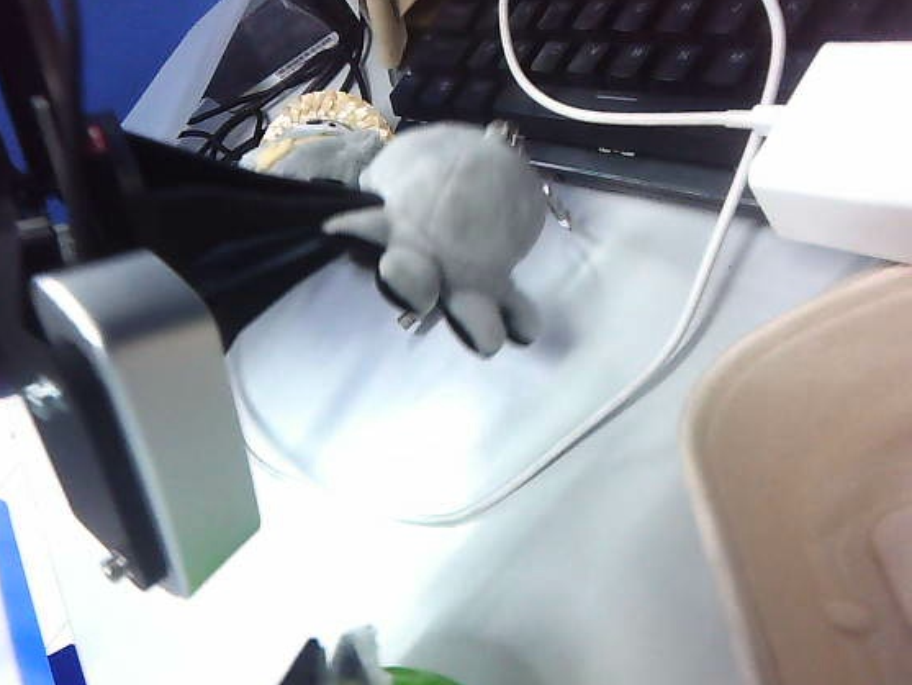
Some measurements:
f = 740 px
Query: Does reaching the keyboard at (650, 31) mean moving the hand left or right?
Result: I'm going with right.
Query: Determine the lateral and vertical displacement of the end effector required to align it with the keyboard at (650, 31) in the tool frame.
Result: Go 9.5 cm to the right and 4.0 cm up.
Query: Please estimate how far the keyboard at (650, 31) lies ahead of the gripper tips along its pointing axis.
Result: About 22.8 cm.
